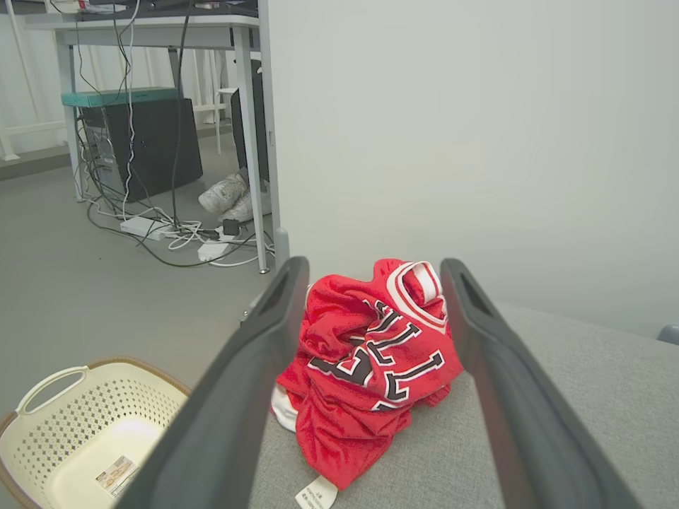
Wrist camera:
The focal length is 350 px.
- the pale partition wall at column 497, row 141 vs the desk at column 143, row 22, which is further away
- The desk is farther.
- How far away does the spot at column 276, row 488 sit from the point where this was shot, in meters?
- Its depth is about 0.291 meters.
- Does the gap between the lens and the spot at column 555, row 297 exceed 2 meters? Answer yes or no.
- no
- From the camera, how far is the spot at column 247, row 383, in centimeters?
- That's 7.2 centimeters.
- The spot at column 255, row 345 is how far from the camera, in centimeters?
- It's roughly 7.9 centimeters from the lens.
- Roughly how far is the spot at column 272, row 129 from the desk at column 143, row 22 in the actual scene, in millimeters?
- approx 588 millimeters
